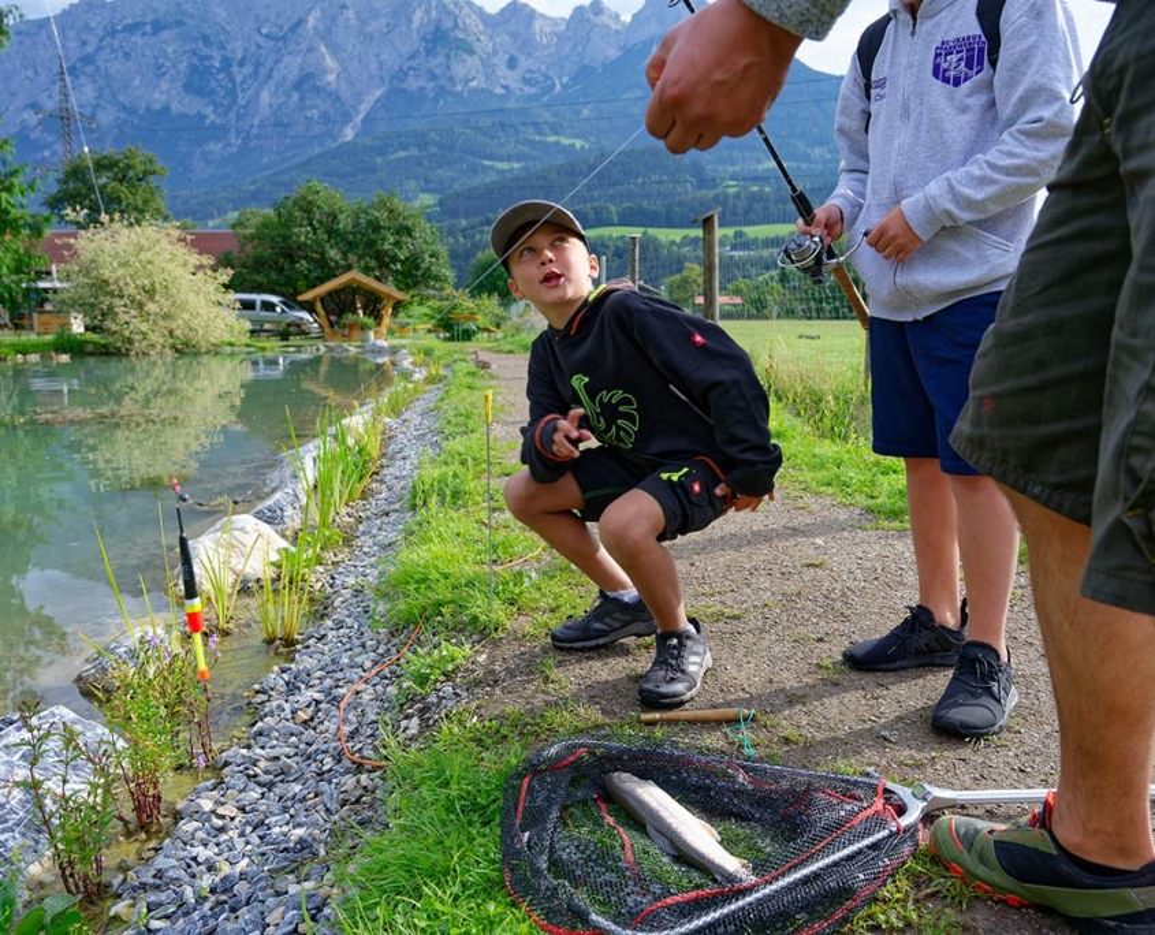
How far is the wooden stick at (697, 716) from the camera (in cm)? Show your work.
Edges: (639, 719), (755, 714)
Actual size ~ 30.2 cm
Size in the image = sqrt((755 - 639)**2 + (719 - 714)**2) = 116 px
Focal length ~ 860 px
Distance = focal length * actual size / size in the image = 860 * 30.2 / 116 = 223.9 cm
